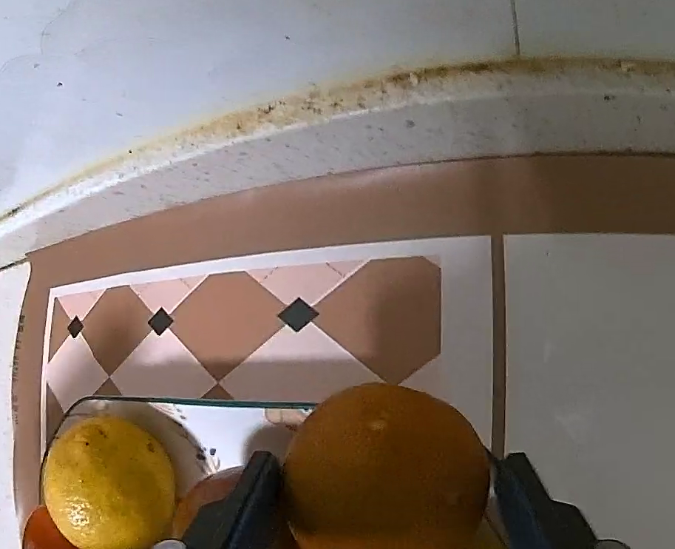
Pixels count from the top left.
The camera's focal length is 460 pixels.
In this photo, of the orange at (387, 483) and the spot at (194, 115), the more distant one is the spot at (194, 115).
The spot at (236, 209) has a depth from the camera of 0.218m.
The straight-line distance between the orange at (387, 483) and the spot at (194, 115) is 0.159m.
